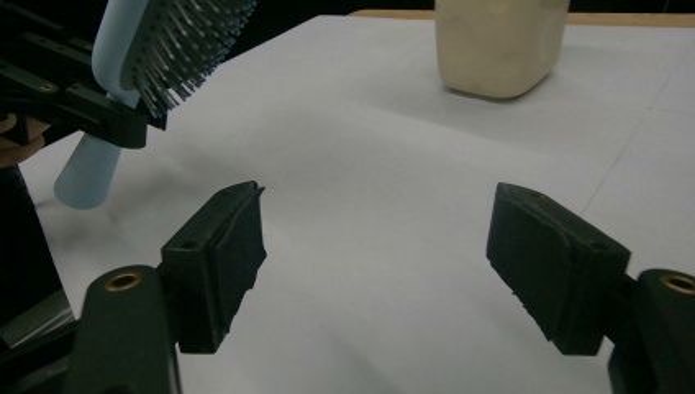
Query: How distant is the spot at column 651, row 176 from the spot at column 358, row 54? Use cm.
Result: 33.2 centimeters
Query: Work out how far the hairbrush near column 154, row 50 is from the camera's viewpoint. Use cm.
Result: 16.2 centimeters
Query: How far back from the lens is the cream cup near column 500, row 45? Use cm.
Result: 25.5 centimeters
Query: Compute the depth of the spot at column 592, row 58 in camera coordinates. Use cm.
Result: 31.3 centimeters
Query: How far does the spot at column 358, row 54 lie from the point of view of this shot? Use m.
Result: 0.440 meters
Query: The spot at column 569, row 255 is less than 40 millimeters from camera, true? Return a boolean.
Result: false
